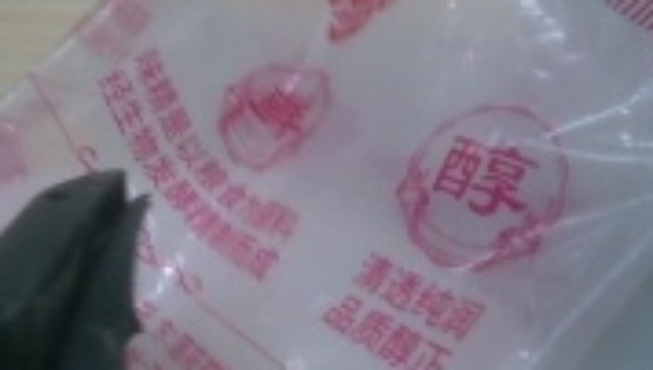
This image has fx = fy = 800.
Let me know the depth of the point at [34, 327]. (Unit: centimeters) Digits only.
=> 6.7
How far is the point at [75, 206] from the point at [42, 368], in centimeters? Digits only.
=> 2.2
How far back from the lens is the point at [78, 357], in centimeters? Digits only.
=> 7.3
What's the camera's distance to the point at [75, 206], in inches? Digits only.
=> 3.4
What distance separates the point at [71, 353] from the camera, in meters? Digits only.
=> 0.073
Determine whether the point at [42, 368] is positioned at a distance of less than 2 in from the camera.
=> No.
